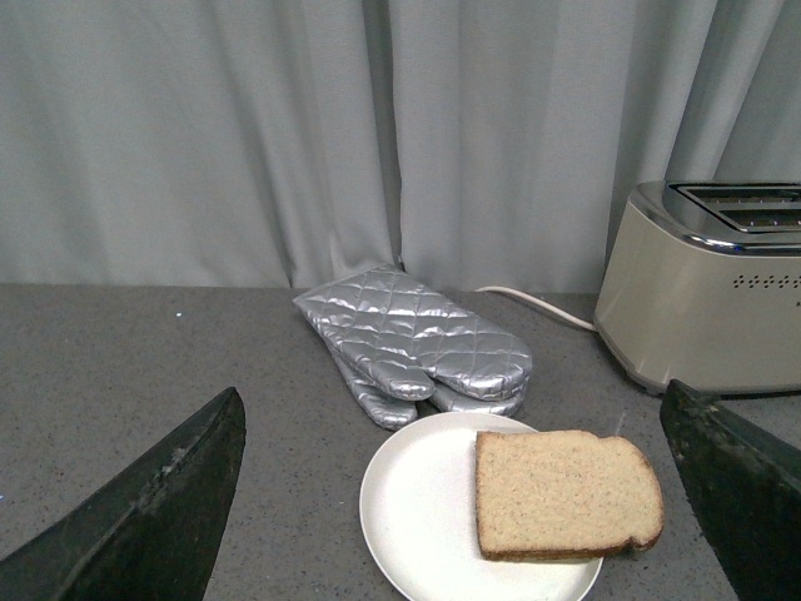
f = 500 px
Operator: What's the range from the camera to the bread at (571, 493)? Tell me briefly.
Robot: The estimated depth of the bread at (571, 493) from the camera is 39.3 cm.
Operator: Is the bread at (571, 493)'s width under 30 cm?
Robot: Yes
